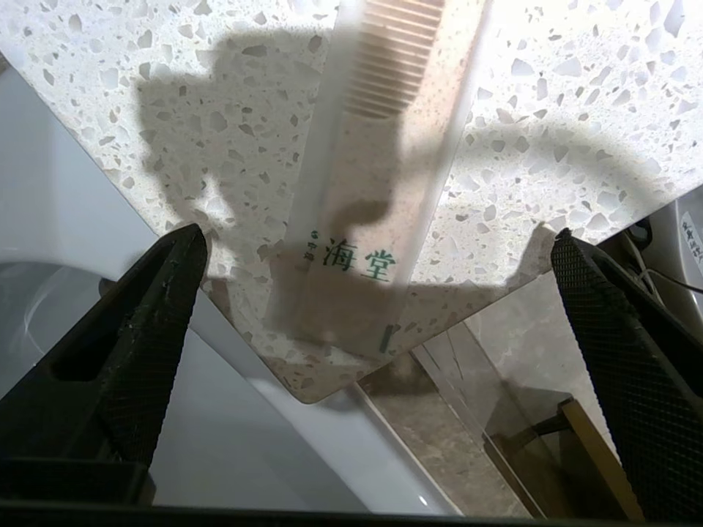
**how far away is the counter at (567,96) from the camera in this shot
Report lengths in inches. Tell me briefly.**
Around 4.7 in.

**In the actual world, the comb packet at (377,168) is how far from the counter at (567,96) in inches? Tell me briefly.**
Roughly 2.0 in.

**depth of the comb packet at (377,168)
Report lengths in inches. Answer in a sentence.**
That's 5.0 in.

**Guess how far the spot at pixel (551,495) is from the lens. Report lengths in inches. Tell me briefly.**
Roughly 46.9 in from the viewpoint.

